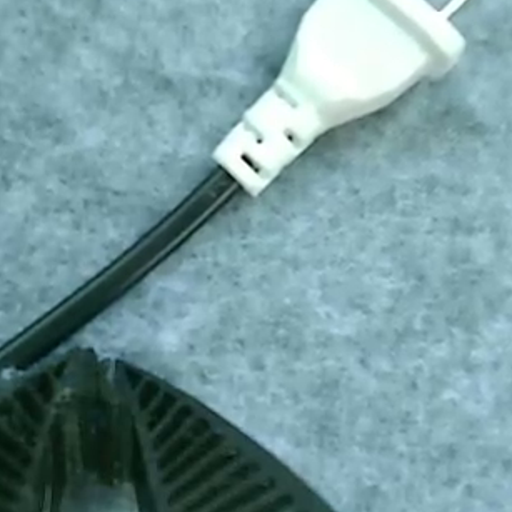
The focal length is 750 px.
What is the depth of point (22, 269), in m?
0.13
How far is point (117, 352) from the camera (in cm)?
12.6
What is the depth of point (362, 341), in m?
0.13
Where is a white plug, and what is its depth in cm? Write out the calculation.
Position in the image: (371, 37)
Edge pixels: (302, 21), (408, 88)
Size in pixels = sqrt((408 - 302)**2 + (88 - 21)**2) = 125 px
Real size ~ 2.0 cm
Depth = focal length * real size / size in pixels = 750 * 2.0 / 125 = 12.0 cm
